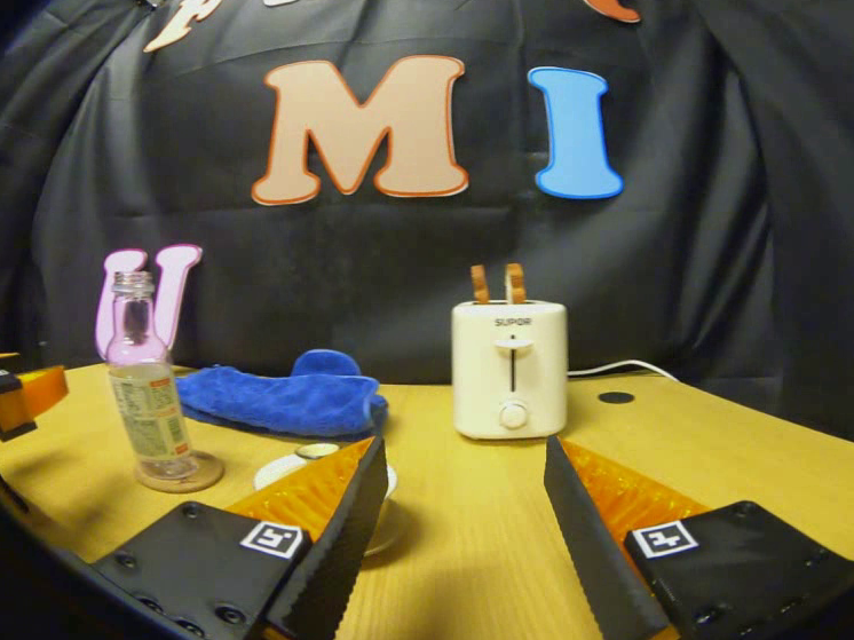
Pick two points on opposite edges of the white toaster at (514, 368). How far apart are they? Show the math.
Real span ≈ 12.3 cm
Edge pixels: (452, 370), (565, 368)
Span in pixels = sqrt((565 - 452)^2 + (370 - 368)^2) = 113 px
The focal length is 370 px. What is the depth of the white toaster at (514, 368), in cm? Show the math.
Distance = focal length * real span / span in pixels = 370 * 12.3 / 113 = 40.3 cm
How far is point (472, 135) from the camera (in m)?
0.607
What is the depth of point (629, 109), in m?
0.629
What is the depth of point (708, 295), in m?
0.588
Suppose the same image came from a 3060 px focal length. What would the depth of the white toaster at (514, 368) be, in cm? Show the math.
Distance = focal length * real span / span in pixels = 3060 * 12.3 / 113 = 333.1 cm
